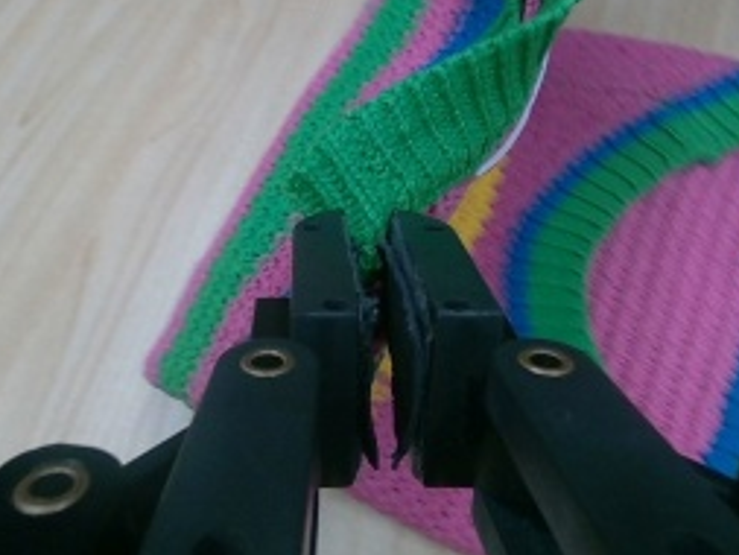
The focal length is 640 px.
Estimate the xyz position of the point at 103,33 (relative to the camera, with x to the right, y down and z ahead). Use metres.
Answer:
(-0.116, -0.107, 0.267)

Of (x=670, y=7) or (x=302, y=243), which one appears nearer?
(x=302, y=243)

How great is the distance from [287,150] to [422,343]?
0.496 ft

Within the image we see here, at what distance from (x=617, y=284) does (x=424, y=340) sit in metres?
0.11

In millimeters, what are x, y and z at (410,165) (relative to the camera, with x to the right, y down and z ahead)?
(8, -22, 124)

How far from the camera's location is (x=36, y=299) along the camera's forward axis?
21.0cm

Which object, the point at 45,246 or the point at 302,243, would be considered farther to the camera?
the point at 45,246

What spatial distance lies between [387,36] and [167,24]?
4.00 inches

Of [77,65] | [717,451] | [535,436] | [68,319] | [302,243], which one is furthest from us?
[77,65]

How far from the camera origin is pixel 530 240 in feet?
0.62

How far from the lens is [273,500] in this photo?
2.18 inches

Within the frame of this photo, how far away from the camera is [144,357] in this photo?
7.68 inches

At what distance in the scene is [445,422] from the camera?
0.274 feet

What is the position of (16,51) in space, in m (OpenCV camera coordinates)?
(-0.158, -0.101, 0.270)

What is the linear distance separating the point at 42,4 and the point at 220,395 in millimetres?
291

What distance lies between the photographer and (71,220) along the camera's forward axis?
0.22m

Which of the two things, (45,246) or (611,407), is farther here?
(45,246)

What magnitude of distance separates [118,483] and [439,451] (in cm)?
4.2

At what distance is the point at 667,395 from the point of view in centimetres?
16.5

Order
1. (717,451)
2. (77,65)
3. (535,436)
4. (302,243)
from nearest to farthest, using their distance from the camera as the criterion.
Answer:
(535,436) → (302,243) → (717,451) → (77,65)

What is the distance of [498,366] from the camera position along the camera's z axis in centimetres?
7.5

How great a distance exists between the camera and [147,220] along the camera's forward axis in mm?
218

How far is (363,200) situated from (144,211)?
5.07 inches
